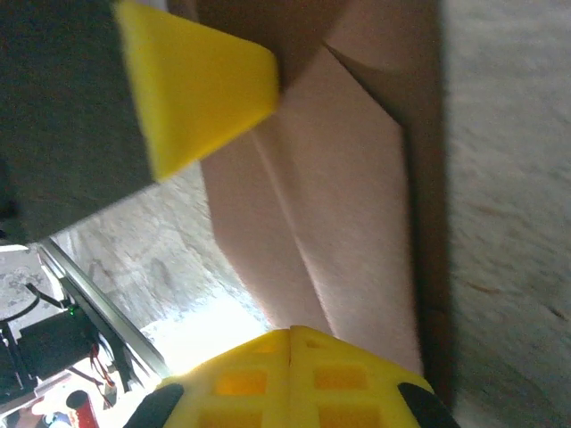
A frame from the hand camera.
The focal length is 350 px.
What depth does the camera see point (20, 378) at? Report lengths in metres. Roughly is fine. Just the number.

0.34

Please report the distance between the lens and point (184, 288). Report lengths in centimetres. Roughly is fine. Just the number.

18

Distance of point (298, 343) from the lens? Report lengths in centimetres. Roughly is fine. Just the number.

8

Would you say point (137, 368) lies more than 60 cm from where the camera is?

No

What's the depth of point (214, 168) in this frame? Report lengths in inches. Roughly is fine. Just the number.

5

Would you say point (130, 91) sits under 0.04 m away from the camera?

No

